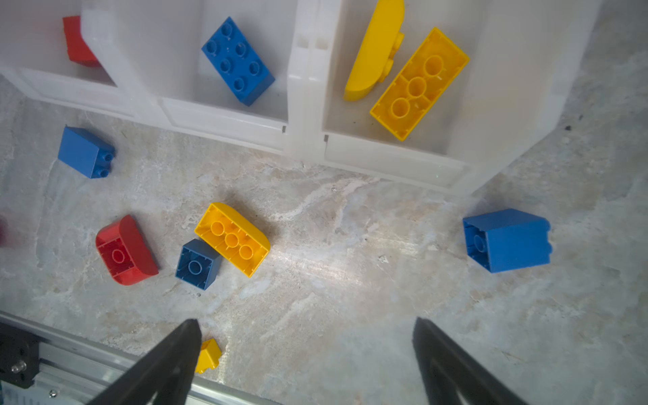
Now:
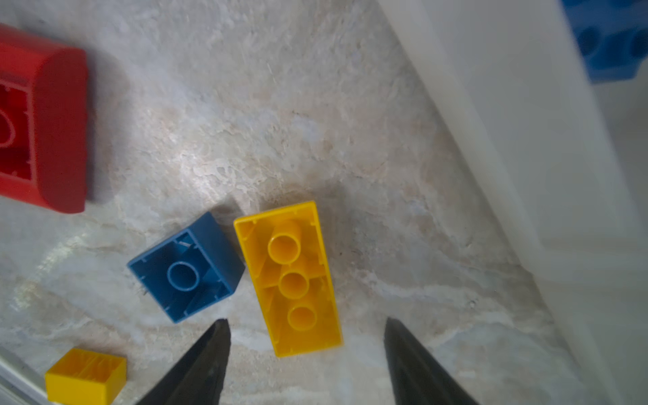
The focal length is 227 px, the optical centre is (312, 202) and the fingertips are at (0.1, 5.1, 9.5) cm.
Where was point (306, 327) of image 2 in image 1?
[250, 256]
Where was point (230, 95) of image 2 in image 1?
[175, 191]
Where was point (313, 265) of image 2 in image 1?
[235, 226]
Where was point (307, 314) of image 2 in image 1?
[248, 249]
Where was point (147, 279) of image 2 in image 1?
[184, 277]
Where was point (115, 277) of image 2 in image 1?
[186, 297]
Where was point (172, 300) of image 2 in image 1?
[197, 280]
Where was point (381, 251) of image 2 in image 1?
[271, 200]
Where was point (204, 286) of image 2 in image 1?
[208, 268]
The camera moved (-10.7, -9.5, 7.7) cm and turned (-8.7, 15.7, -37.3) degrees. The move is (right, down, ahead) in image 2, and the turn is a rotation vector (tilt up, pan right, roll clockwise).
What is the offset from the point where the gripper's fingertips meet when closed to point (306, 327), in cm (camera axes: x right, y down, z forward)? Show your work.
Match in image 1: (250, 256)
Lens distortion: small
Corrected for the turn = (250, 256) rotated by (8.7, -15.7, 37.3) degrees = (169, 152)
Parallax in y = 152 - 327 = -175 px
Pixels from centre = 152 - 202 = -50 px
Depth = (focal length * move down - pixels from centre * move ahead) / parallax = (227 * (-9.5) - (-50) * 7.7) / (-175) = (-2156.5 - (-385)) / (-175) = -1771.5 / (-175) = 10.1 cm
Right of the camera ≈ -0.3 cm
Down from the camera ≈ 5.1 cm
Offset = (right, down, depth) - fingertips = (-0.3, 5.1, 10.1) - (0.1, 5.1, 9.5) = (-0.4, 0.0, 0.6) cm
Would the fingertips close on that exact spot? maybe
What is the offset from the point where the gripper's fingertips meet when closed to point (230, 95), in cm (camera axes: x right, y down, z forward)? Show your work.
Match in image 1: (175, 191)
Lens distortion: small
Corrected for the turn = (175, 191) rotated by (8.7, -15.7, 37.3) degrees = (125, 22)
Parallax in x = 125 - 230 = -105 px
Pixels from centre = 125 - 312 = -187 px
Depth = (focal length * move right - pixels from centre * move ahead) / parallax = (227 * (-10.7) - (-187) * 7.7) / (-105) = (-2428.9 - (-1439.9)) / (-105) = -989 / (-105) = 9.4 cm
Right of the camera ≈ -3.4 cm
Down from the camera ≈ -4.1 cm
Offset = (right, down, depth) - fingertips = (-3.4, -4.1, 9.4) - (0.1, 5.1, 9.5) = (-3.5, -9.2, -0.1) cm
Would the fingertips close on that exact spot? no
